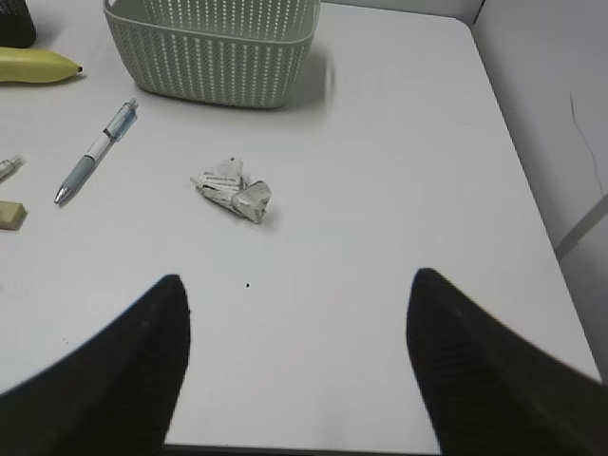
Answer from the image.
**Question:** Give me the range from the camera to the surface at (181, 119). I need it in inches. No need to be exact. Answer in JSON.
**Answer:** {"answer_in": 19}

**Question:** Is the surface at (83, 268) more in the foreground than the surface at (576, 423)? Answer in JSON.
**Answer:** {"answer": false}

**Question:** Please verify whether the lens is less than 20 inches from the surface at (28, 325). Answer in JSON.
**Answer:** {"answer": true}

